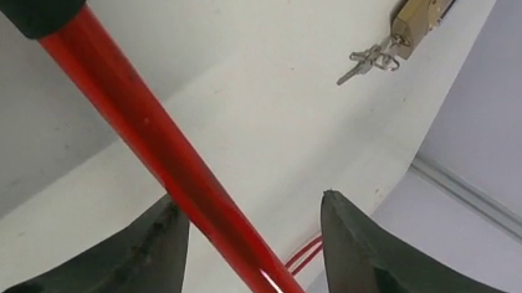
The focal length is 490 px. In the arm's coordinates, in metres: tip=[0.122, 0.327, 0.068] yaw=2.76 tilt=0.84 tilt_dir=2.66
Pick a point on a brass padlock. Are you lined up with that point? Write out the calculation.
Brass padlock: pixel (423, 10)
Spot straight below the gripper: (142, 107)
Error right in the image: about 0.204 m
Error up in the image: about -0.073 m, ignoring height (the point only appears above the landing spot because of the viewpoint)
Image right, in the arm's axes = (cos(yaw), sin(yaw)) = (cos(2.76), sin(2.76)) = (-0.928, 0.372)
Image up, in the arm's axes = (-sin(yaw), cos(yaw)) = (-0.372, -0.928)
Move = error right * image right + error up * image up = 0.204 * (-0.928, 0.372) + (-0.073) * (-0.372, -0.928) = (-0.162, 0.144) m
New position = tip + move = (0.122, 0.327) + (-0.162, 0.144) = (-0.040, 0.471) m
Length of the move = sqrt((-0.162)^2 + 0.144^2) = 0.217 m
Lined up (within 0.02 m)? 0.217 >= 0.02, so no
